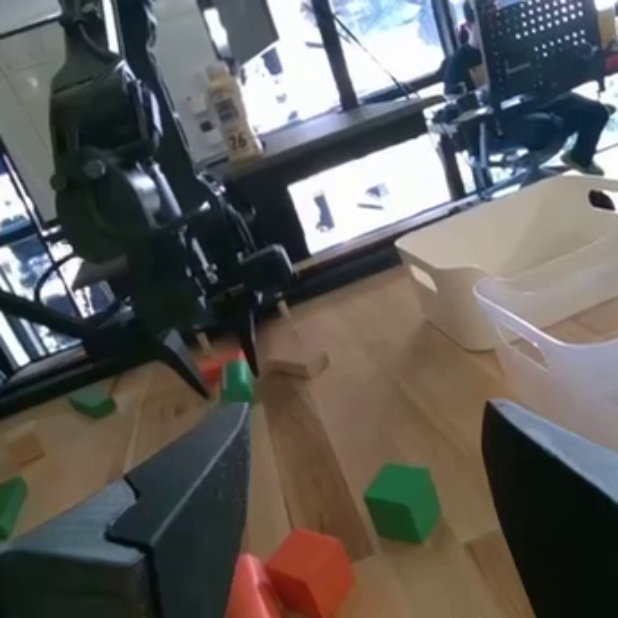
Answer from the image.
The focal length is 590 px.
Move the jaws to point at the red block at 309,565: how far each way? You'd go 0.014 m to the left and 0.163 m down.
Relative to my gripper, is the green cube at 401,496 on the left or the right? Confirmed: right.
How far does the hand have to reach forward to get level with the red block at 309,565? Something like 0.138 m.
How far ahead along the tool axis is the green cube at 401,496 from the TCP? The green cube at 401,496 is 0.171 m ahead.
